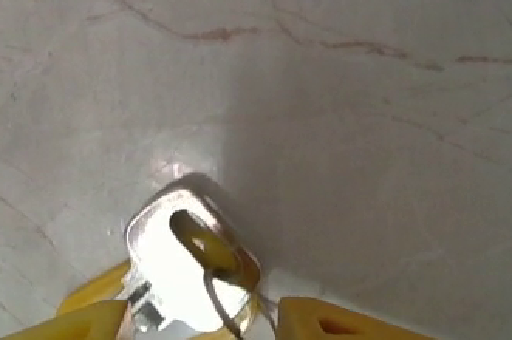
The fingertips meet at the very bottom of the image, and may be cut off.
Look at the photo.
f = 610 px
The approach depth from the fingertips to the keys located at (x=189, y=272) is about 1.6 centimetres.
